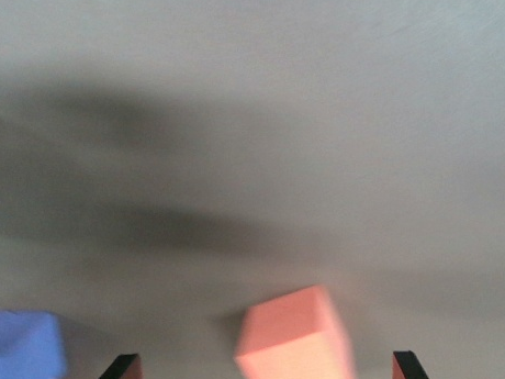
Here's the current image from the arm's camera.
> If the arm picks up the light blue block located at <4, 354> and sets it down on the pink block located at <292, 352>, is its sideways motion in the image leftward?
no
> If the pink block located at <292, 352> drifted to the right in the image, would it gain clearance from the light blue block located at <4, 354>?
yes
